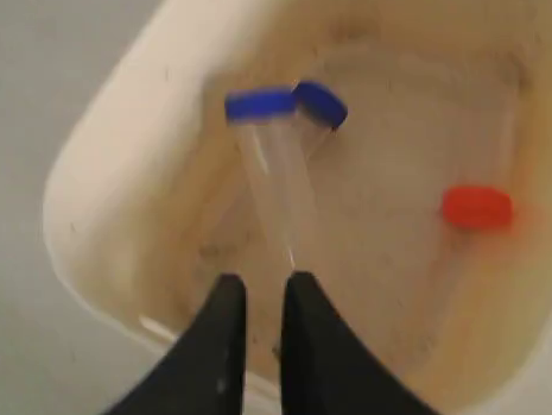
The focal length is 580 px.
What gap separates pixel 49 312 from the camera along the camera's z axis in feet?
1.134

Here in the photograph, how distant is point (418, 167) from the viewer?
343 millimetres

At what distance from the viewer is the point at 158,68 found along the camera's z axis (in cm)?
24.8

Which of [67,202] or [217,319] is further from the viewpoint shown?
[67,202]

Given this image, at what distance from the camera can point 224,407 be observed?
74mm

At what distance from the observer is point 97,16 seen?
1.412 feet

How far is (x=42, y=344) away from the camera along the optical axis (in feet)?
1.113

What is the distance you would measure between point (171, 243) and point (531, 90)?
21.7cm

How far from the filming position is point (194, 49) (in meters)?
0.265

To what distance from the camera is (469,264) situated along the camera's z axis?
12.49 inches

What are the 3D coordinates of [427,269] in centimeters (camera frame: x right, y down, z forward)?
(8.2, 3.3, 32.1)

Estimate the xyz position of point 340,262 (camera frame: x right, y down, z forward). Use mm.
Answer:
(36, 30, 329)

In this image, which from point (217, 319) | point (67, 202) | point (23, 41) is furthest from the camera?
point (23, 41)

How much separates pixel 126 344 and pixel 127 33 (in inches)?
8.71

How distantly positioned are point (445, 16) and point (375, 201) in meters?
0.114

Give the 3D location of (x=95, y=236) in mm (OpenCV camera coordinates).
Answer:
(-71, 11, 232)

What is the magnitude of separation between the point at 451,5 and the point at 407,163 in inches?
3.63

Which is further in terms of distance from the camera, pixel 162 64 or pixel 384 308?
pixel 384 308

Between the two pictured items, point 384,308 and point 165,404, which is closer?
point 165,404

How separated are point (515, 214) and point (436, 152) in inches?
2.37

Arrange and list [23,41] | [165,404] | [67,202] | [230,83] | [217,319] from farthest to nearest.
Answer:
[23,41], [230,83], [67,202], [217,319], [165,404]

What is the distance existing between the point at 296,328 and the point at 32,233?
31.1 centimetres

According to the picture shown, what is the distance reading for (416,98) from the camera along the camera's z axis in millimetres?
359
